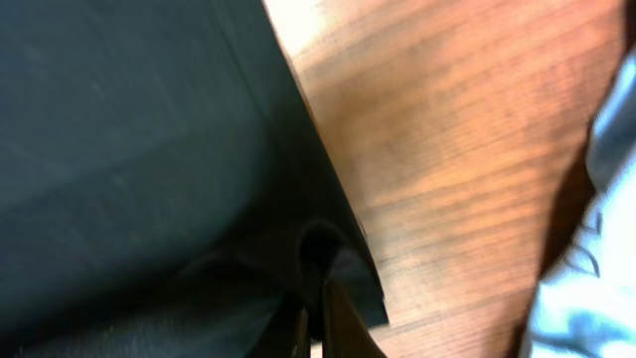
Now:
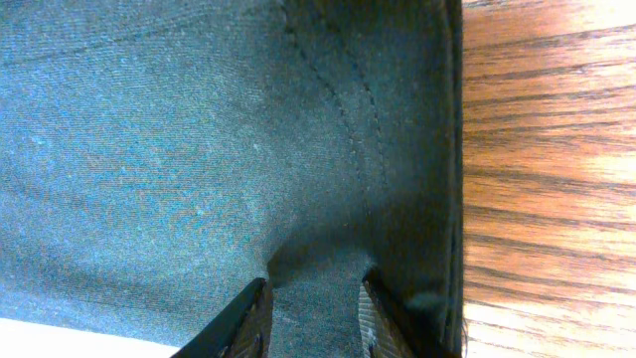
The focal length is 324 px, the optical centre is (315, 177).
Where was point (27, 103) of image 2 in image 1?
out of view
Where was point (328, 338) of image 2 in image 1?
out of view
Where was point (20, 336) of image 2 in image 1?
out of view
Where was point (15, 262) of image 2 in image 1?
out of view
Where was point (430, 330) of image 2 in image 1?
on the gripper
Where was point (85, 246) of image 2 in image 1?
out of view
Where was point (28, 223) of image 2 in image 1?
out of view
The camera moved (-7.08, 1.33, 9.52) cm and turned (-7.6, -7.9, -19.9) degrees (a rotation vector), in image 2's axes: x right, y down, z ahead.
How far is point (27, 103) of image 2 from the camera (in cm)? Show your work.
In image 1: out of view, so can't triangulate
Depth by eye ≈ 10.1 cm
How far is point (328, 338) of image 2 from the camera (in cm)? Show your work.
In image 1: out of view, so can't triangulate
Depth by eye ≈ 10.4 cm
